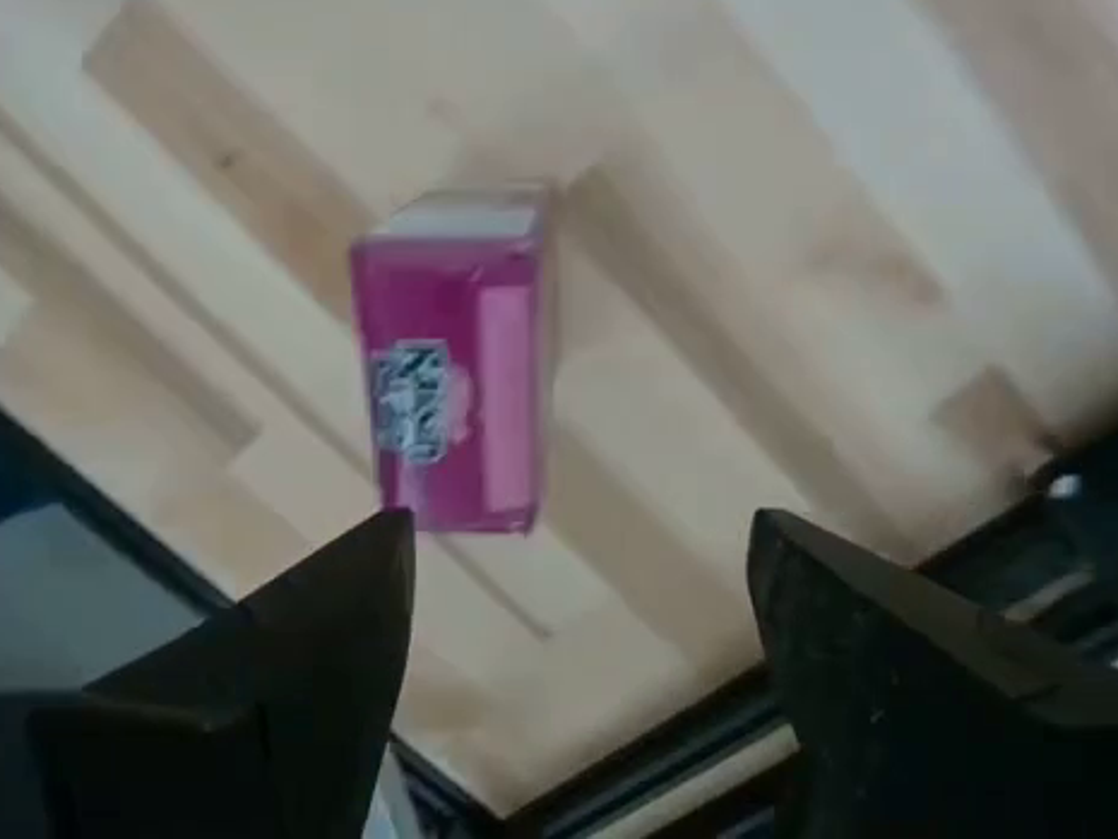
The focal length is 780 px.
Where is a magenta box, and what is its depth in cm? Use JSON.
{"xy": [448, 263], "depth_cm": 17.3}
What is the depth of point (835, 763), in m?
0.08
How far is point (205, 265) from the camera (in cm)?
31.0
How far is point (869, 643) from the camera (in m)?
0.08
